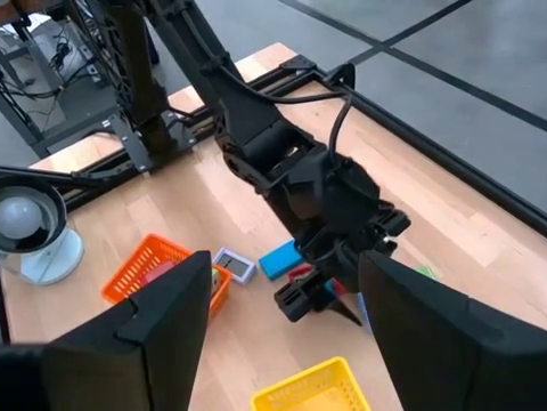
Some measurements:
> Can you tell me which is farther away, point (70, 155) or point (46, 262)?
point (70, 155)
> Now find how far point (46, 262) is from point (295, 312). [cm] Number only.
43.4
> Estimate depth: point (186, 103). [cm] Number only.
81.1
